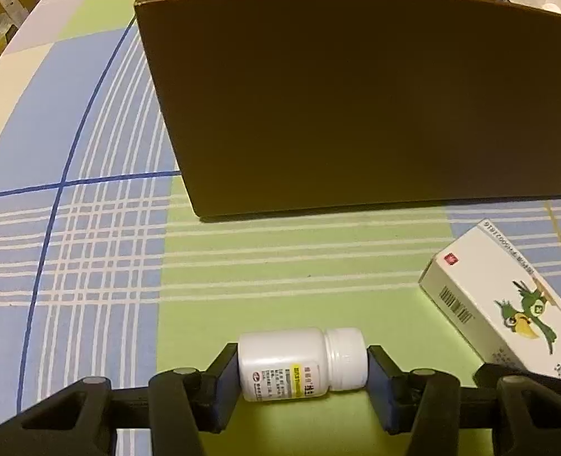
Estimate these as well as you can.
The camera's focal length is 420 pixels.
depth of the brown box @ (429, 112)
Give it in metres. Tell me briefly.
The estimated depth of the brown box @ (429, 112) from the camera is 0.153 metres.
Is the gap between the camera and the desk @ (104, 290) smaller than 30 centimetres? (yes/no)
Yes.
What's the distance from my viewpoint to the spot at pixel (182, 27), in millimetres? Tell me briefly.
The camera is separated from the spot at pixel (182, 27) by 116 millimetres.
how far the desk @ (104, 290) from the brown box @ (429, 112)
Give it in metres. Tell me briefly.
The Euclidean distance from the desk @ (104, 290) to the brown box @ (429, 112) measures 0.168 metres.
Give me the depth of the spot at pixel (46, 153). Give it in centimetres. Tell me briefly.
From where the picture was taken, the spot at pixel (46, 153) is about 24.0 centimetres away.
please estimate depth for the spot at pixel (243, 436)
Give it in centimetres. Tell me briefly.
The depth of the spot at pixel (243, 436) is 15.3 centimetres.
